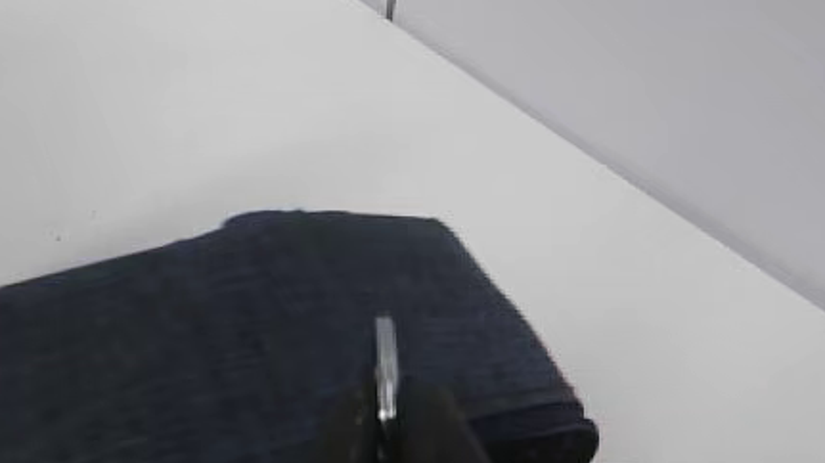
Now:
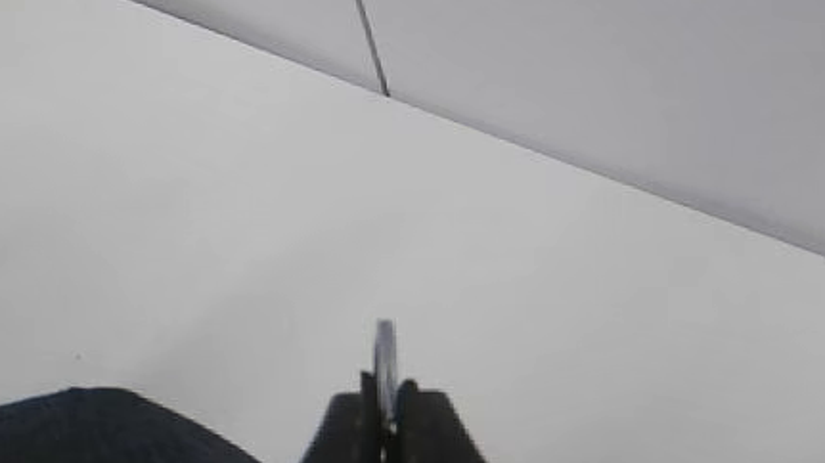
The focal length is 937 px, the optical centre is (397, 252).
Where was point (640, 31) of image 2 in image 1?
[679, 42]
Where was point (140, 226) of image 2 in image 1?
[135, 84]
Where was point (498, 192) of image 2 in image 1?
[493, 143]
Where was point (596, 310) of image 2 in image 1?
[574, 269]
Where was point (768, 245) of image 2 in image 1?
[719, 248]
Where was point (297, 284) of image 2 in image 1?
[300, 180]
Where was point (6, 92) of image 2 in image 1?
out of view
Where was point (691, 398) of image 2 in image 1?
[649, 360]
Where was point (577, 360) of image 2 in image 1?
[555, 308]
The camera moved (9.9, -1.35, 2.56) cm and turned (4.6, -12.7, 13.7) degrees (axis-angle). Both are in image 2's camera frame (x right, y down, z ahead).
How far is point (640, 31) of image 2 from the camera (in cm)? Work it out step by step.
In image 1: (679, 42)
Lens distortion: small
Corrected for the turn = (679, 42) rotated by (-4.6, 12.7, -13.7) degrees = (860, 13)
Shift in x = 860 - 640 = 220 px
Pixels from centre = 860 - 397 = 463 px
Depth = (focal length · move right - pixels from centre · move ahead) / shift = (937 · 9.9 - 463 · 2.56) / 220 = (9276.3 - 1185.28) / 220 = 8091.02 / 220 = 36.8 cm
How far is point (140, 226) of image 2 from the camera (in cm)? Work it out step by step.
In image 1: (135, 84)
Lens distortion: small
Corrected for the turn = (135, 84) rotated by (-4.6, 12.7, -13.7) degrees = (327, 205)
Shift in x = 327 - 140 = 187 px
Pixels from centre = 327 - 397 = -70 px
Depth = (focal length · move right - pixels from centre · move ahead) / shift = (937 · 9.9 - (-70) · 2.56) / 187 = (9276.3 - (-179.2)) / 187 = 9455.5 / 187 = 50.6 cm
